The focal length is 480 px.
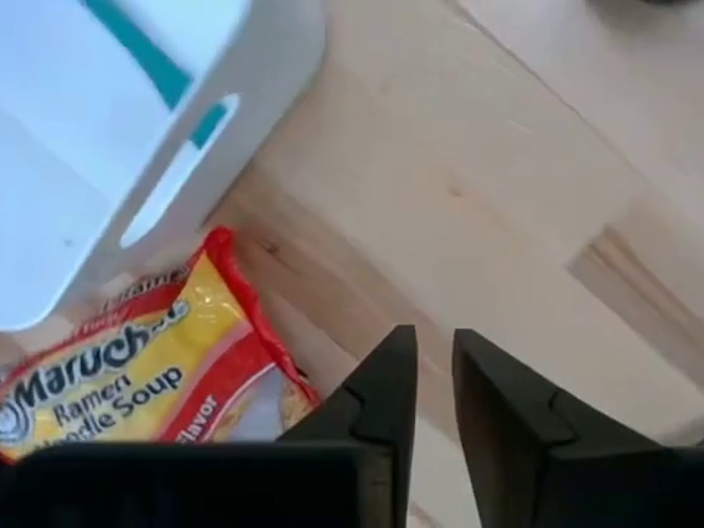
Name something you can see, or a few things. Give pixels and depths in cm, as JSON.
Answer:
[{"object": "yellow-and-red ramen packet", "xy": [128, 373], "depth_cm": 19.4}, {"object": "white tray", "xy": [55, 206], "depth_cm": 19.9}]

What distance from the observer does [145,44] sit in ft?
0.634

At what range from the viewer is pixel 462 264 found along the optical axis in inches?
7.50

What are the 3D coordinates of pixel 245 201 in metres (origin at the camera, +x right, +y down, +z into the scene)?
(-0.045, -0.026, 0.206)

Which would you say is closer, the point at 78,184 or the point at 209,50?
the point at 209,50

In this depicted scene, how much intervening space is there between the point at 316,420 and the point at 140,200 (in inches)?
3.63

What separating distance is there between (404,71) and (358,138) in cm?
3.0

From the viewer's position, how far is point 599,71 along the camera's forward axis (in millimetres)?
160

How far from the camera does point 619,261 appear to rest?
0.574ft

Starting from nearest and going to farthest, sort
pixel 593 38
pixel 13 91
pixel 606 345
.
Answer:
pixel 593 38 → pixel 606 345 → pixel 13 91

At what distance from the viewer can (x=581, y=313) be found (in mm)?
184

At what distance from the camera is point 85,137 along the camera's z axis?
21.3 centimetres

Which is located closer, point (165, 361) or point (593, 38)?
point (593, 38)

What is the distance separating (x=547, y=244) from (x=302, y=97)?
0.367 ft

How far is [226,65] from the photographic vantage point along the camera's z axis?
11.3cm

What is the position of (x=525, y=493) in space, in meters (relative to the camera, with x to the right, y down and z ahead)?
(0.023, 0.031, 0.062)

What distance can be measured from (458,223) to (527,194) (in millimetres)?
29

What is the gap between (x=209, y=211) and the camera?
207 millimetres
